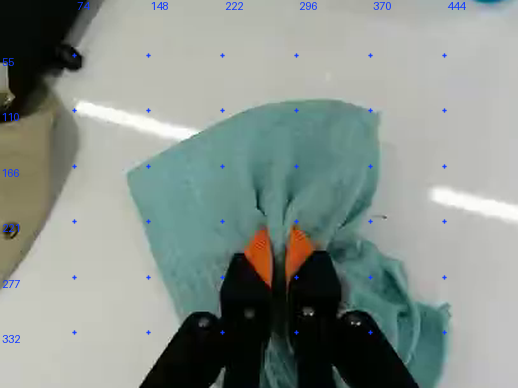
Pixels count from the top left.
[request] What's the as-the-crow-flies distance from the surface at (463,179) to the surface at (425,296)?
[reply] Roughly 3.7 inches.
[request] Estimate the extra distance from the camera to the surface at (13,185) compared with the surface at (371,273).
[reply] Roughly 2.3 inches.
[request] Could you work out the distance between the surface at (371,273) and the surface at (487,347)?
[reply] Roughly 3.7 inches.
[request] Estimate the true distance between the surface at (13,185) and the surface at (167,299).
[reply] Roughly 5.7 inches.
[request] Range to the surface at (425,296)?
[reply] Roughly 7.8 inches.
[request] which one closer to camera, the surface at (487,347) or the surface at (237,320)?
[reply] The surface at (237,320).
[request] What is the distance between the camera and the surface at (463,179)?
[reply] Roughly 8.6 inches.
